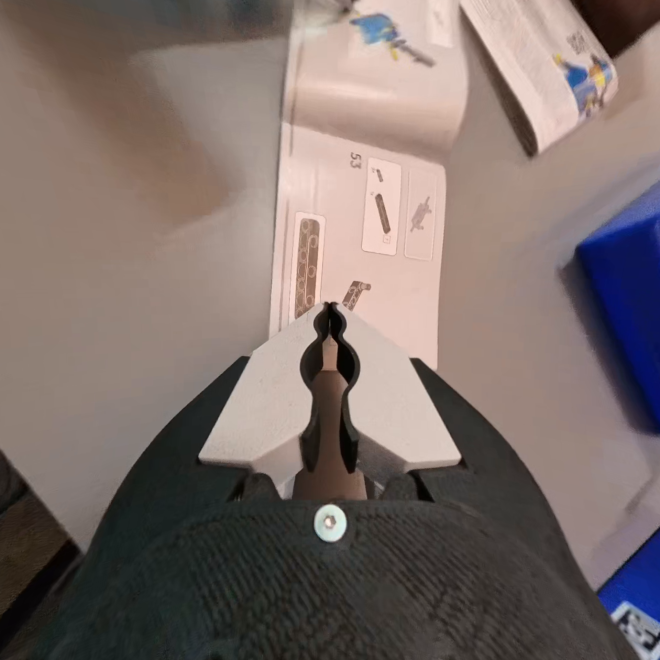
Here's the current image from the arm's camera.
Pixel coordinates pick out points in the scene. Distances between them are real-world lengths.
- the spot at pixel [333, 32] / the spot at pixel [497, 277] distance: 0.18 m.
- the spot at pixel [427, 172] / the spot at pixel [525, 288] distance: 0.11 m.
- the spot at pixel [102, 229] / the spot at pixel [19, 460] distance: 0.10 m.
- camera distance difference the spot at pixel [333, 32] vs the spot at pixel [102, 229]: 0.03 m.
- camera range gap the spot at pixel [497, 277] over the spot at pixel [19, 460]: 0.08 m.
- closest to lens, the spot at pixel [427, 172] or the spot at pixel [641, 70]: The spot at pixel [427, 172].
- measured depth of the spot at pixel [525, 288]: 0.20 m.
